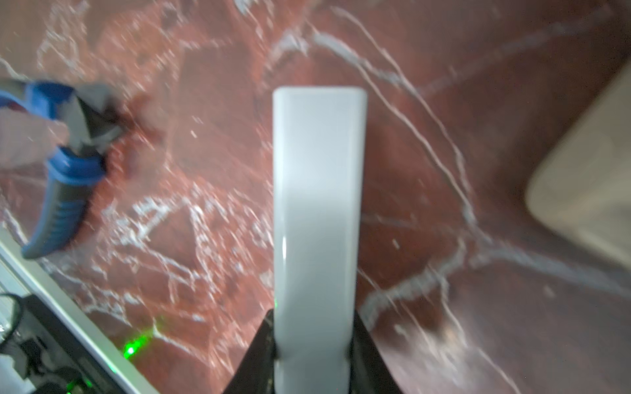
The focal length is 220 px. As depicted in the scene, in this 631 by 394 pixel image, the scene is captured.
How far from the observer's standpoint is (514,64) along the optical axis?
0.072m

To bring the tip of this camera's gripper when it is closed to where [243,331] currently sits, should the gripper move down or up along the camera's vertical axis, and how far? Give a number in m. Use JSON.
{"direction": "down", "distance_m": 0.022}

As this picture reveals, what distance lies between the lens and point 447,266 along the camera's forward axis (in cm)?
8.7

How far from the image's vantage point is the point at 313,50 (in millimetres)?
92

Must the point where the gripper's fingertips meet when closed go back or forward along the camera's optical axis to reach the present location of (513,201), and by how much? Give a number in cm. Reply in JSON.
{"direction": "back", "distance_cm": 1.8}

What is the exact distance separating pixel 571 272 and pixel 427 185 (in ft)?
0.173

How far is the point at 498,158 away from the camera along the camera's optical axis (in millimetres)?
77

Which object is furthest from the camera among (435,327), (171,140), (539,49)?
(171,140)

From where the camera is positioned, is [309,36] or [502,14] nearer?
[502,14]

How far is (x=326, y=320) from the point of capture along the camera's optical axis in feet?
0.234

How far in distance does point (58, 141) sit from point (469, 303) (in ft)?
0.872

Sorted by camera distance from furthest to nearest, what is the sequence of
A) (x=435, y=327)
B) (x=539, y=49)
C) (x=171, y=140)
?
1. (x=171, y=140)
2. (x=435, y=327)
3. (x=539, y=49)

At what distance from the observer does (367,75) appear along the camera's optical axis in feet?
0.285

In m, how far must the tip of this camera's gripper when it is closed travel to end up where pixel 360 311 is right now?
0.023

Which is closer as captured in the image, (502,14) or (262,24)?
(502,14)

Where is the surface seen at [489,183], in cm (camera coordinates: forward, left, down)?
(7.9, -6.4, -0.4)

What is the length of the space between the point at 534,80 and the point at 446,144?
0.030 metres

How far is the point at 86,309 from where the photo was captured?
179 mm

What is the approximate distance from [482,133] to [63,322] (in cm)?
31.0

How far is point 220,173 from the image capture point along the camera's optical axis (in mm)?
116

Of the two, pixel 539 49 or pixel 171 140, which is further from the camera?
pixel 171 140

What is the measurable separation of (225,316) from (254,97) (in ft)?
0.375

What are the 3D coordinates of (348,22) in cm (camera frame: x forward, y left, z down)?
(8.6, -1.5, -6.2)

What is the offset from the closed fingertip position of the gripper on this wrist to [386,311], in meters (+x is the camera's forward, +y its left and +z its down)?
(0.002, -0.033, -0.003)

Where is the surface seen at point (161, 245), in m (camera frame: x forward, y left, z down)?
(0.139, 0.093, 0.030)

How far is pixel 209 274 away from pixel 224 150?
6.7 centimetres

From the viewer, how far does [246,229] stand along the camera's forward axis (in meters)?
0.115
